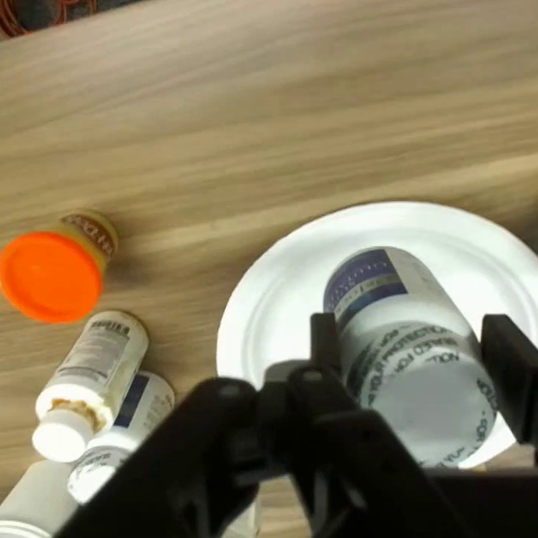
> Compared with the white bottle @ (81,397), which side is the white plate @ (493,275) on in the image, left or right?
right
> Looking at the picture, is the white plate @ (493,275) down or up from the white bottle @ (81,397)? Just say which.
up
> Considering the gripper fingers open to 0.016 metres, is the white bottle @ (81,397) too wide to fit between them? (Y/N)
Y.
